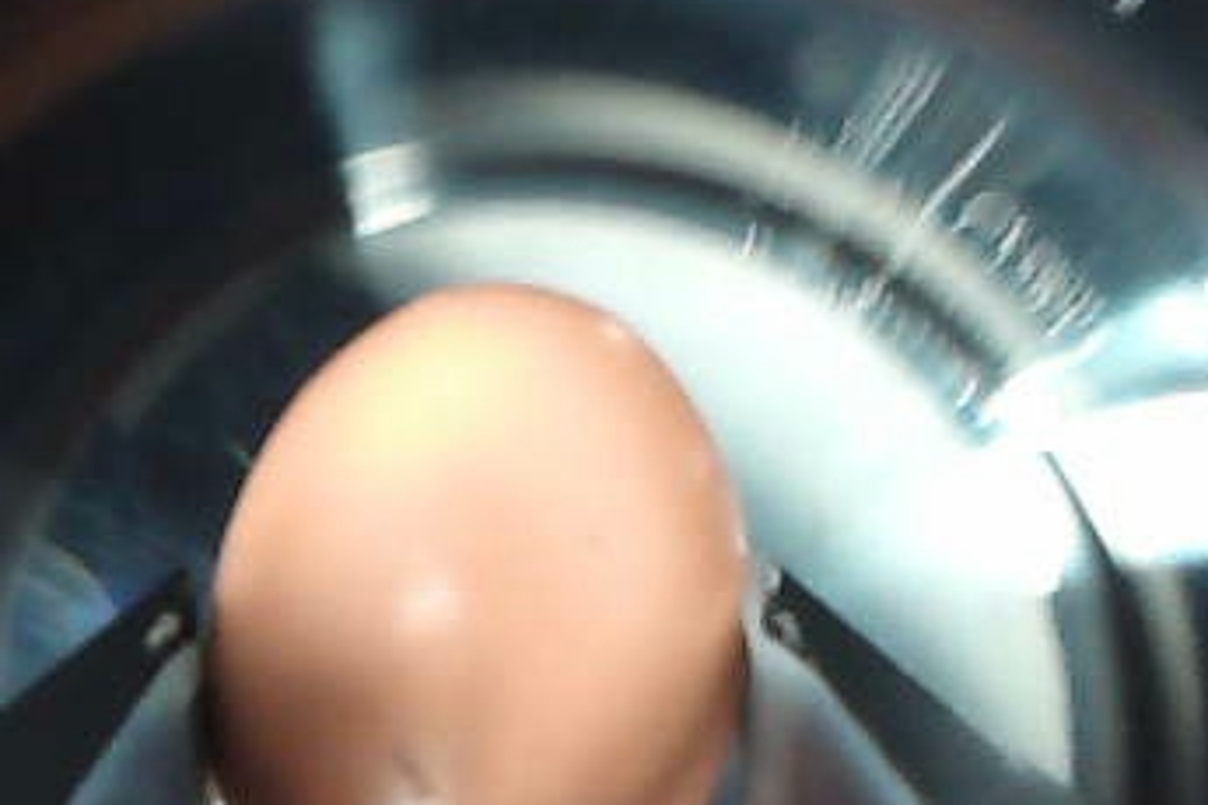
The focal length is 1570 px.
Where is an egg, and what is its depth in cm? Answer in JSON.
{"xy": [474, 645], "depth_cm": 10.6}
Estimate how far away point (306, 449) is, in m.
0.12
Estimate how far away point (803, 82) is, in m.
0.19
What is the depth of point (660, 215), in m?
0.22
